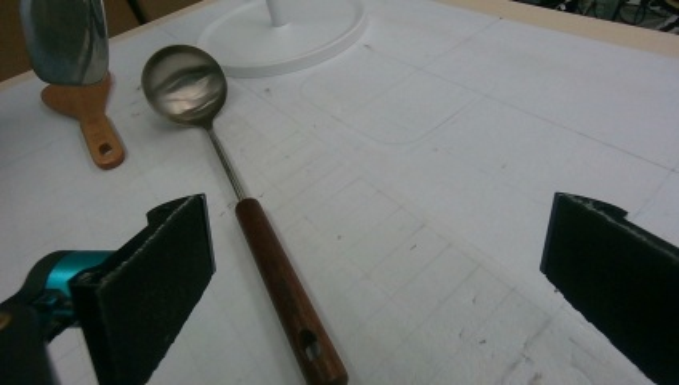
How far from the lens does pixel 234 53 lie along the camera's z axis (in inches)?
15.23

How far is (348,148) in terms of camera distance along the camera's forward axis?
266 mm

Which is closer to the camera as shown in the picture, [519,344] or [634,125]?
[519,344]

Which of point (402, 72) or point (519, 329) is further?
point (402, 72)

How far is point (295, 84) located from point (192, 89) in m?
0.095

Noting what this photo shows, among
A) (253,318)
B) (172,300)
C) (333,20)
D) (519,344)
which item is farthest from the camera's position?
(333,20)

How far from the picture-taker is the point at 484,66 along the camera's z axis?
0.315 metres

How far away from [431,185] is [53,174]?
0.320 metres

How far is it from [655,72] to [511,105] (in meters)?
0.116

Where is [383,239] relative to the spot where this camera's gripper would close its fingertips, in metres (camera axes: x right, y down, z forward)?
(0.017, 0.022, 0.094)

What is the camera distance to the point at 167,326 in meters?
0.064

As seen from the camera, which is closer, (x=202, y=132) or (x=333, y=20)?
(x=202, y=132)

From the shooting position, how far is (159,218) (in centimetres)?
6.9

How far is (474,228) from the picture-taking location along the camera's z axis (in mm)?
202

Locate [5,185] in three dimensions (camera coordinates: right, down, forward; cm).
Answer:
(-29.1, -0.6, 30.2)

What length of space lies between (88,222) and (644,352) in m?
0.307

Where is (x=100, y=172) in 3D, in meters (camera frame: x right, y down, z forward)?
(-0.203, -0.016, 0.293)

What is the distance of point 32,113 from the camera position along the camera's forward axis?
38.8 cm

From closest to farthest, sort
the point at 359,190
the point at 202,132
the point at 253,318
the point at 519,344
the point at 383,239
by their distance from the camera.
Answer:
the point at 519,344, the point at 253,318, the point at 383,239, the point at 359,190, the point at 202,132

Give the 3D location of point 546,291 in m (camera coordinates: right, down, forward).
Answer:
(0.103, 0.049, 0.172)

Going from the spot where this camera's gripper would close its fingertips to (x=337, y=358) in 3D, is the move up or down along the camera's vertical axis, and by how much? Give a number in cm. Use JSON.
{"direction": "down", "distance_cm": 6.7}

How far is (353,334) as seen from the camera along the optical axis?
0.172 metres

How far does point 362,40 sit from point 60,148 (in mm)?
322

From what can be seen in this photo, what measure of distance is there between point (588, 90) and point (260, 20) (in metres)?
0.370

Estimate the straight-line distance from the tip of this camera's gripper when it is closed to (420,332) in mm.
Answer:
89

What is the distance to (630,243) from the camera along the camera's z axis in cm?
6.4

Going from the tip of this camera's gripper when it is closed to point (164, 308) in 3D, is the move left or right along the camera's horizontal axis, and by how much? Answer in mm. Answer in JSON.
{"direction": "left", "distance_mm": 41}
